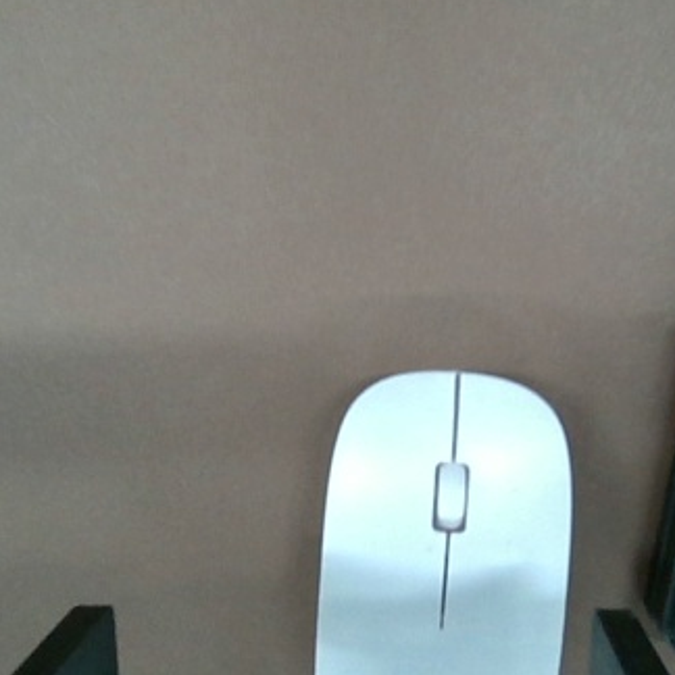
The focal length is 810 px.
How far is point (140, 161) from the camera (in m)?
0.19
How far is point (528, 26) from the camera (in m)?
0.19
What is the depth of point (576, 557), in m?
0.20
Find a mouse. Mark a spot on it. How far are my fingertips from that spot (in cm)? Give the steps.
Where the fingertips would meet: at (353, 655), depth ≈ 16.4 cm
Mouse: at (451, 482), depth ≈ 18.0 cm
Forward = object depth - fingertip depth = 18.0 - 16.4 = 1.6 cm
Right of the fingertips ≈ 2.1 cm
Down from the fingertips ≈ -3.3 cm
Straight-line distance = sqrt(forward^2 + right^2 + down^2) = sqrt(1.6^2 + 2.1^2 + (-3.3)^2) = 4.2 cm
